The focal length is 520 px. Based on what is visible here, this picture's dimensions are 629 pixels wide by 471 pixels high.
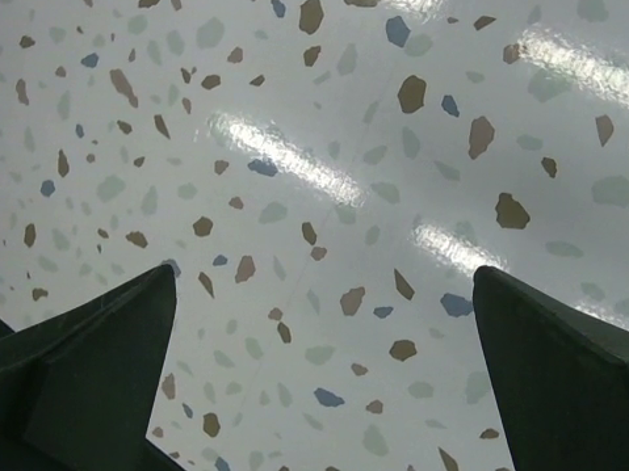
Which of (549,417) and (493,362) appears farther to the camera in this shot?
(493,362)

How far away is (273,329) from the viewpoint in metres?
0.326

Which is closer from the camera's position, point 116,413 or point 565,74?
point 116,413

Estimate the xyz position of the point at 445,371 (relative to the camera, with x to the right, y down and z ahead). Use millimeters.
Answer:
(72, 75, 284)

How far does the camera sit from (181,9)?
0.307 metres

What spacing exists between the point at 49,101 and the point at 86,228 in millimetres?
94

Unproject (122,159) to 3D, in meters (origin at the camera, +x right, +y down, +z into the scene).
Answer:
(-0.129, -0.052, 0.350)

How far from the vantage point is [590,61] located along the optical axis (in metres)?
0.224

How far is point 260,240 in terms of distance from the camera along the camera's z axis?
1.040ft

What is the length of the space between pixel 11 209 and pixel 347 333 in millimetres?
288

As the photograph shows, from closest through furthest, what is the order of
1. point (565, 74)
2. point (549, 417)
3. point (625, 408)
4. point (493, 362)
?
1. point (625, 408)
2. point (549, 417)
3. point (493, 362)
4. point (565, 74)

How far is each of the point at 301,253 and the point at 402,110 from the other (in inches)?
3.99

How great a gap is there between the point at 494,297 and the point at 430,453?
7.86 inches

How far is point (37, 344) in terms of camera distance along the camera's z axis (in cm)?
9.0

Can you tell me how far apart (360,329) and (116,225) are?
188 mm

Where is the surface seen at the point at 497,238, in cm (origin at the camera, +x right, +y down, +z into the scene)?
(9.2, 0.1, 25.8)

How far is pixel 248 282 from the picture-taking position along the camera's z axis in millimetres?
327

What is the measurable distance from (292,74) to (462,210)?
0.120 meters

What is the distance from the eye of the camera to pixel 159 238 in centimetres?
35.0

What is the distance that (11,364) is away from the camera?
80 millimetres

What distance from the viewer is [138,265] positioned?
36.3 cm

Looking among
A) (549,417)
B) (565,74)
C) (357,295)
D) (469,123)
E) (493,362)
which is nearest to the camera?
(549,417)
